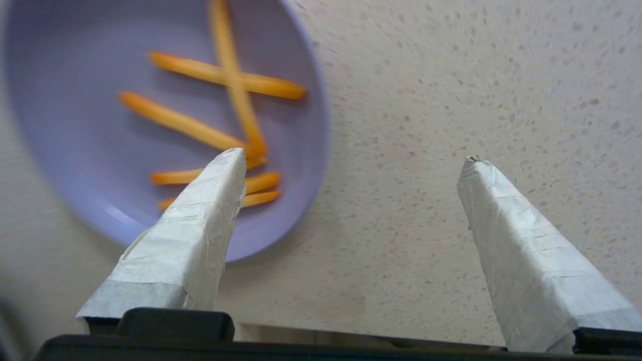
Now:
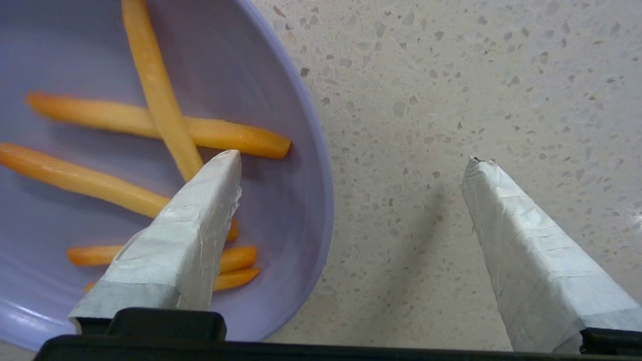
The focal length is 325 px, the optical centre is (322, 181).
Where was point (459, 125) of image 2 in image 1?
[421, 82]
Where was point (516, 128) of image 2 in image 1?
[462, 84]
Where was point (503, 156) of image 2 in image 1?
[455, 105]
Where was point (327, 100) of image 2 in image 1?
[330, 64]
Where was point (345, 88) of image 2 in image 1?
[342, 55]
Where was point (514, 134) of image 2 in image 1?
[461, 88]
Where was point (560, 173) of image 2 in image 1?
[498, 119]
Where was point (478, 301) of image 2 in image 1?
[448, 230]
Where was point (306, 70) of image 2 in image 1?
[317, 43]
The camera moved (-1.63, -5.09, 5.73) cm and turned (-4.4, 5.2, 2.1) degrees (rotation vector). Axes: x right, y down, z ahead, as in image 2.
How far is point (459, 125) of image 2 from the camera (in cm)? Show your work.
Same point in image 1: (421, 82)
Lens distortion: small
Corrected for the turn = (421, 82) rotated by (4.4, -5.2, -2.1) degrees = (388, 54)
Disparity in x = 388 − 459 = -71 px
Pixels from centre = 388 − 322 = 66 px
Depth = (focal length × move right − pixels from centre × move ahead) ÷ disparity = (325 × (-1.63) − 66 × 5.73) ÷ (-71) = (-529.75 − 378.18) ÷ (-71) = -907.93 ÷ (-71) = 12.8 cm
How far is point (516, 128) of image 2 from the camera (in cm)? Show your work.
Same point in image 1: (462, 84)
Lens distortion: small
Corrected for the turn = (462, 84) rotated by (4.4, -5.2, -2.1) degrees = (427, 55)
Disparity in x = 427 − 516 = -89 px
Pixels from centre = 427 − 322 = 105 px
Depth = (focal length × move right − pixels from centre × move ahead) ÷ disparity = (325 × (-1.63) − 105 × 5.73) ÷ (-89) = (-529.75 − 601.65) ÷ (-89) = -1131.4 ÷ (-89) = 12.7 cm
